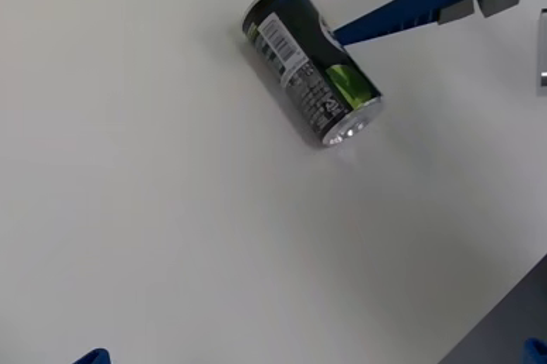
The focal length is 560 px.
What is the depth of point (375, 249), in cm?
37.3
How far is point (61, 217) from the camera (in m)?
0.302
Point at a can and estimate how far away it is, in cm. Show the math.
Pixel: (327, 89)
Opposite edges: (280, 86), (338, 42)
Apparent size = sqrt((338 - 280)^2 + (86 - 42)^2) = 73 px
Actual size: about 5.0 cm
Depth = focal length * actual size / apparent size = 560 * 5.0 / 73 = 38.4 cm
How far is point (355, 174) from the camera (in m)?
0.395
